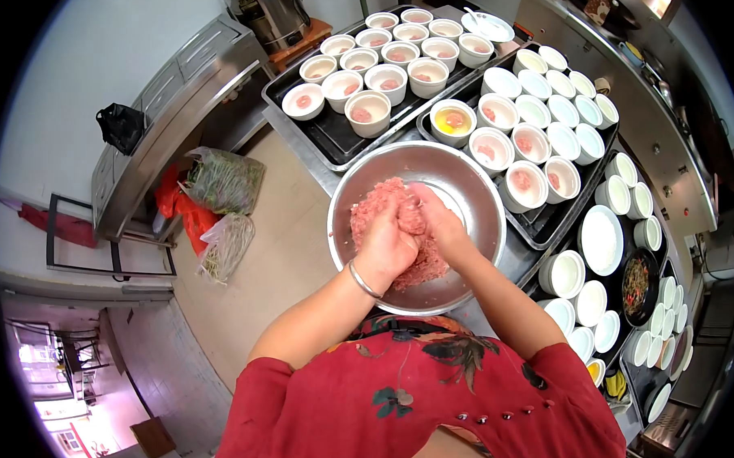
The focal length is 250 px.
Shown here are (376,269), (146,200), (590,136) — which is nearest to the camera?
(376,269)

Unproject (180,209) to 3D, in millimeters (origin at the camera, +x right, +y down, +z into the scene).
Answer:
(-1056, -110, 1126)

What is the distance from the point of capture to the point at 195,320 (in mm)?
1432

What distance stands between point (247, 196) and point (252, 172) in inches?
5.90

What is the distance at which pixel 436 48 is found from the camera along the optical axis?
1.684 ft

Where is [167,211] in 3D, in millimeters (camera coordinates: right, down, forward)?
(-1359, -124, 1299)

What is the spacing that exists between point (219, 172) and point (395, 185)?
3.851 feet

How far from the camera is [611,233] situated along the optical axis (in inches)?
15.19

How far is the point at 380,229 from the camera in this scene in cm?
31.0

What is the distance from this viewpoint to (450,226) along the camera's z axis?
0.302 meters

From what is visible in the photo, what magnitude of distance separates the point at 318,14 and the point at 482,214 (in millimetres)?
2114

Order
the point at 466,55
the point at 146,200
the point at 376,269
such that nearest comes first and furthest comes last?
the point at 376,269 < the point at 466,55 < the point at 146,200

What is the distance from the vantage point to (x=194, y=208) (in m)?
1.224

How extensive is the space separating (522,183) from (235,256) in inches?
56.59

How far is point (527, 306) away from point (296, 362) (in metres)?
0.303

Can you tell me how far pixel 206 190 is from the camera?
47.03 inches

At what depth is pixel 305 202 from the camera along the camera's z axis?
1502 millimetres

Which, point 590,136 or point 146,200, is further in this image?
point 146,200

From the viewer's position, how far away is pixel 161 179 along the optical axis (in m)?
1.126

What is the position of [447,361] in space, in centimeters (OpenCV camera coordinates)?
(8.3, 13.8, 22.4)

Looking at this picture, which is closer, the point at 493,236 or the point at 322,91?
the point at 493,236

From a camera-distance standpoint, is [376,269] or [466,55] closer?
[376,269]

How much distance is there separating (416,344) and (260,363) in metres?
0.180
